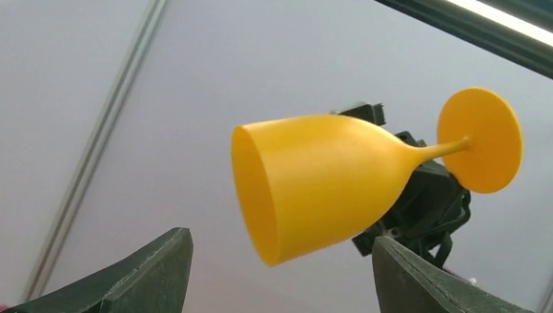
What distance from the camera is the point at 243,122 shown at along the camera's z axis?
34.80 inches

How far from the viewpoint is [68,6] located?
2.244 feet

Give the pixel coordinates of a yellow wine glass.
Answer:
[318,185]

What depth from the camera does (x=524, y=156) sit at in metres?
0.849

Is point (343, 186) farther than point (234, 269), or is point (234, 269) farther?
point (234, 269)

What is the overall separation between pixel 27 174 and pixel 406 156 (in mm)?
717

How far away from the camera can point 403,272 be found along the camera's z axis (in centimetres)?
10.7

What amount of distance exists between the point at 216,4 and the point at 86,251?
1.982 feet

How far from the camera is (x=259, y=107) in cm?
88.3

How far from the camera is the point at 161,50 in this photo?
90.0cm

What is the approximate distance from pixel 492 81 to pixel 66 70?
827 mm

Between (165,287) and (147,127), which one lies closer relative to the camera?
(165,287)

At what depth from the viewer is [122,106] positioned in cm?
90.0

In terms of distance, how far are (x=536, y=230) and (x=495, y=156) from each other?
71.3cm

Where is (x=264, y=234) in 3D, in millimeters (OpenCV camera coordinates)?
(-7, 44, 229)

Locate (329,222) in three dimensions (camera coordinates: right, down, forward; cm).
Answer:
(2.7, 3.5, 21.1)

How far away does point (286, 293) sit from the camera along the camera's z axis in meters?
0.869

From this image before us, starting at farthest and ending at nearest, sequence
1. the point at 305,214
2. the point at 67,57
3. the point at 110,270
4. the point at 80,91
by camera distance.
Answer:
the point at 80,91
the point at 67,57
the point at 305,214
the point at 110,270
